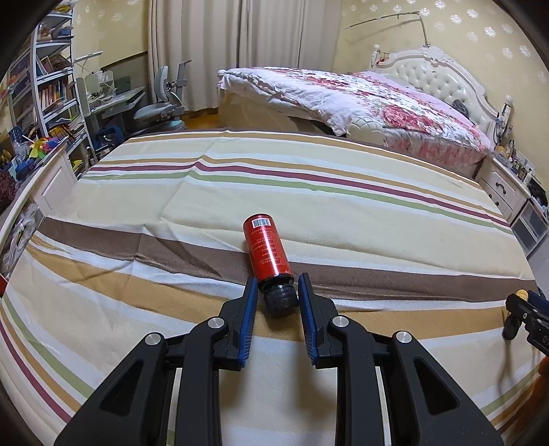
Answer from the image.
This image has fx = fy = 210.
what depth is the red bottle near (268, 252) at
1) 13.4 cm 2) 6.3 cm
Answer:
1)
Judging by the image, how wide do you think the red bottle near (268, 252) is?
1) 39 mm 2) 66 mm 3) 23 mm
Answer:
3)
